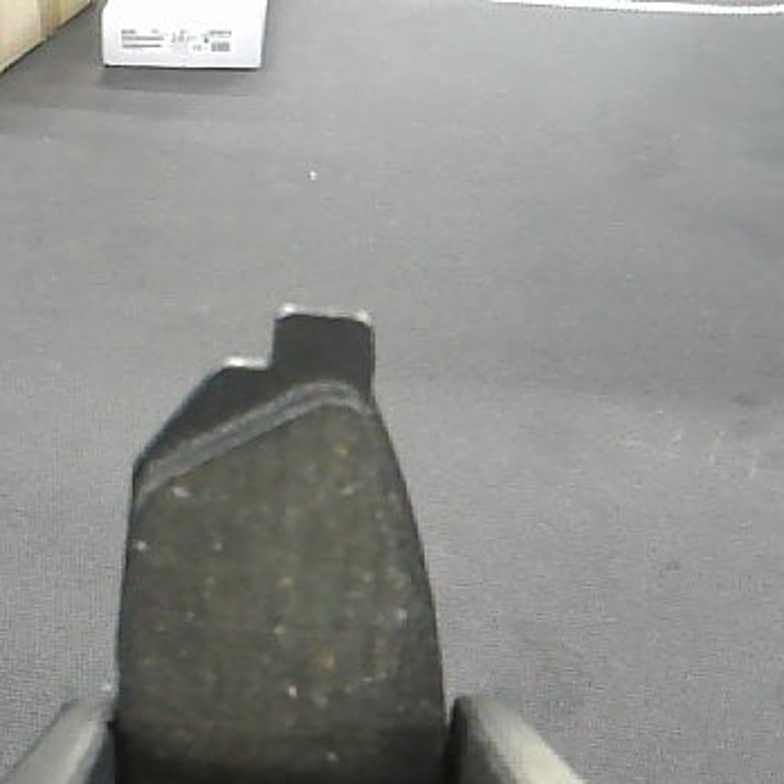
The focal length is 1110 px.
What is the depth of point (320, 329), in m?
0.125
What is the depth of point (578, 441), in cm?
56.4
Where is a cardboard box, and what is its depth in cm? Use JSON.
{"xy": [142, 32], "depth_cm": 95.8}
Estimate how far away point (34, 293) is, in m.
0.671
